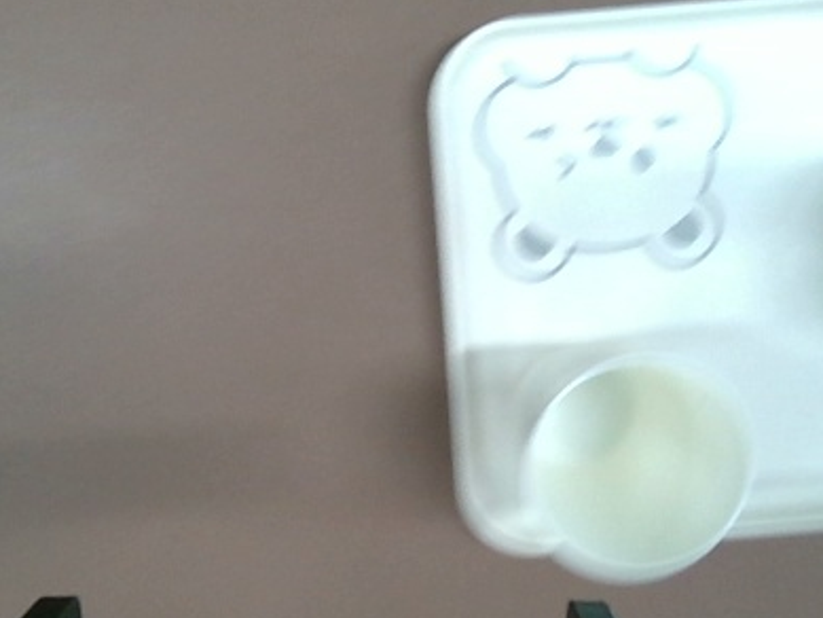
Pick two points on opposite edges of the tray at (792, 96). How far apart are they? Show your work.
True size ≈ 23.0 cm
Opposite edges: (732, 1), (773, 535)
Size in pixels = √((773 − 732)² + (535 − 1)²) = 536 px
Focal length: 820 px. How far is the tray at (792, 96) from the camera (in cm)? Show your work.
Depth = focal length × true size ÷ size in pixels = 820 × 23.0 ÷ 536 = 35.2 cm
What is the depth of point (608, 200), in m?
0.341
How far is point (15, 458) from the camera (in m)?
0.363
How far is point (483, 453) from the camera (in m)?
0.357
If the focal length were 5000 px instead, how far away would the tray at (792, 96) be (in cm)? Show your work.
Depth = focal length × true size ÷ size in pixels = 5000 × 23.0 ÷ 536 = 214.6 cm
